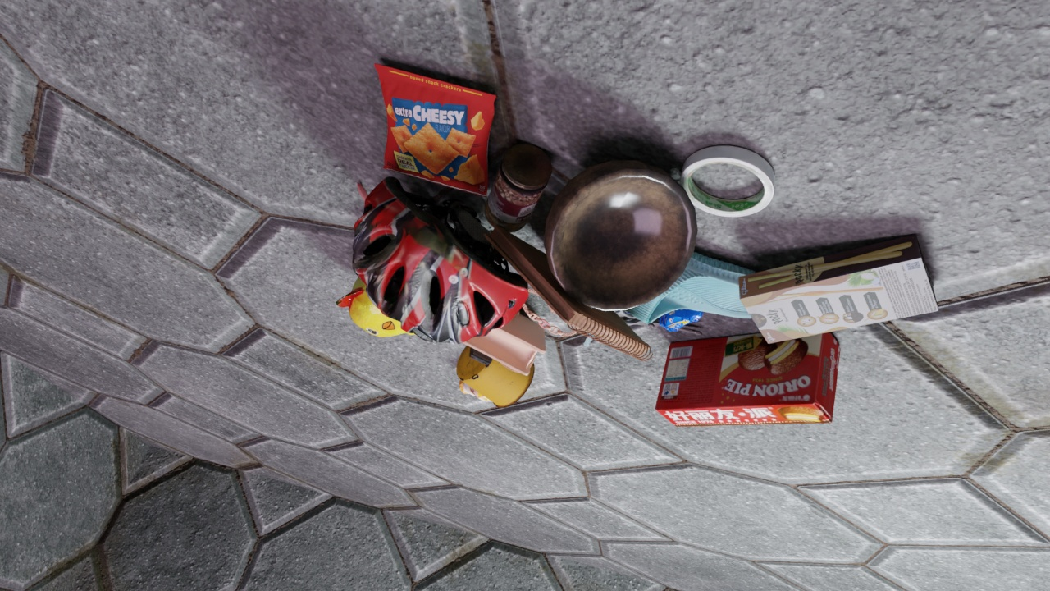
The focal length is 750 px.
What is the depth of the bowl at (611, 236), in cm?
80.6
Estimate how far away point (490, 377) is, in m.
1.23
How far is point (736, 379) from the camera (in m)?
1.00
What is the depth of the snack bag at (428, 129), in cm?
82.3
